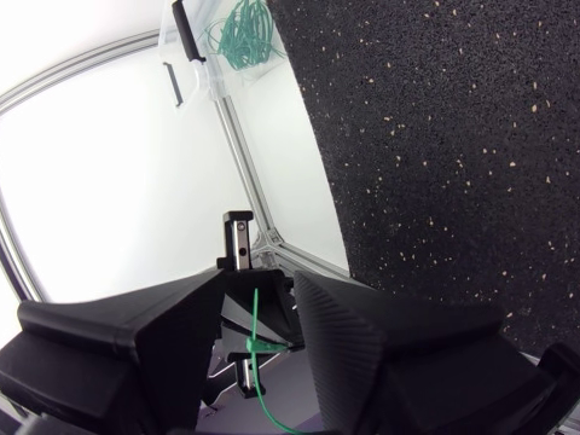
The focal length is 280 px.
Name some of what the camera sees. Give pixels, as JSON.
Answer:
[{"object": "tie", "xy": [255, 325]}, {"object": "transparent bin", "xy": [238, 44]}]

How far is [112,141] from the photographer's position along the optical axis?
0.60m

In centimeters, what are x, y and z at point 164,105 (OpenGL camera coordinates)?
(-34.0, 30.8, -65.5)

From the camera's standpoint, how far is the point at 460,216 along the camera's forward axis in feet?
0.89

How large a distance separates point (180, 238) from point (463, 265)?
2.278 feet

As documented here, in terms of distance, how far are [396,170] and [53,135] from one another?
31.43 inches

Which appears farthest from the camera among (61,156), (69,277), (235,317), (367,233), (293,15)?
(69,277)

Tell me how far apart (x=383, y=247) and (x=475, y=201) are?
188mm

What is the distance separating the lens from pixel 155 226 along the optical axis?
69.8 centimetres

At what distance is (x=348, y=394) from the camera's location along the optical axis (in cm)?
7.6

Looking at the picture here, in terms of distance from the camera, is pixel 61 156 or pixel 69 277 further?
pixel 69 277

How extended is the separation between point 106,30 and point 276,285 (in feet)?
2.29

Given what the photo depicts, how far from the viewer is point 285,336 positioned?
5.46 inches

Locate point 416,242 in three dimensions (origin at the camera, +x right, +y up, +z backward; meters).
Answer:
(0.174, -0.035, -0.349)

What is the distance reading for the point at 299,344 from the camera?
0.13 m

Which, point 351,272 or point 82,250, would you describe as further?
point 82,250

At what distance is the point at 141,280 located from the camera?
69.8 cm

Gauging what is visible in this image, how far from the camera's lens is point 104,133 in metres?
0.58
